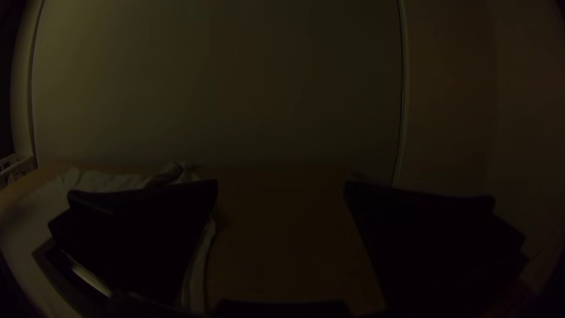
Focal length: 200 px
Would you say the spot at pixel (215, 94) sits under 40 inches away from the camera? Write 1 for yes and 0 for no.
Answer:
1
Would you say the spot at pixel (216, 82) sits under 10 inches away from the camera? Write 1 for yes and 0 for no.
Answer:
0
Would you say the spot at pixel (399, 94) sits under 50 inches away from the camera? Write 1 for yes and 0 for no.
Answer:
1
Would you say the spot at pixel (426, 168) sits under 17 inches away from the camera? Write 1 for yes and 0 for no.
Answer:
0
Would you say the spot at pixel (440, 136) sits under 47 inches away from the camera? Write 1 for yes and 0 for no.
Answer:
1
